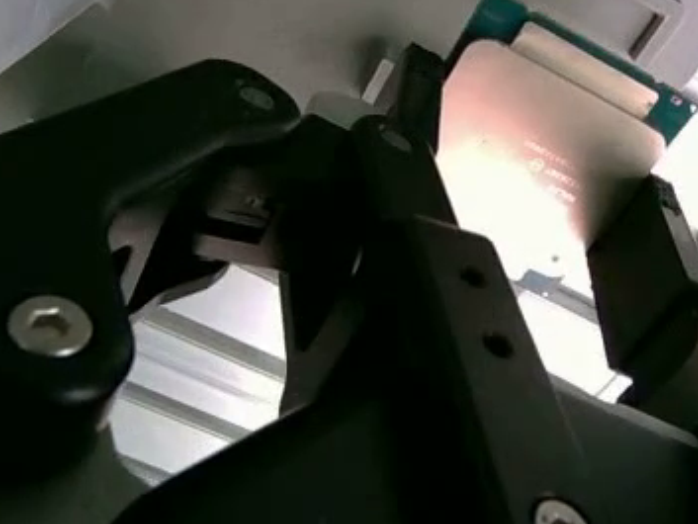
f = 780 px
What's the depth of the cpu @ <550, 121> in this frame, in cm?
Roughly 13.9 centimetres
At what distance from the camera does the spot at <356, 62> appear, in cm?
Roughly 20.5 centimetres
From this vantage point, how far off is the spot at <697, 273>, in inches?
Roughly 4.9 inches
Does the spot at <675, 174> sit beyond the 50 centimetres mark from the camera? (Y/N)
N
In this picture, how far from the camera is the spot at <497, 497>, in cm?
Roughly 6.4 centimetres
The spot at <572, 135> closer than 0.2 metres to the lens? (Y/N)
Y
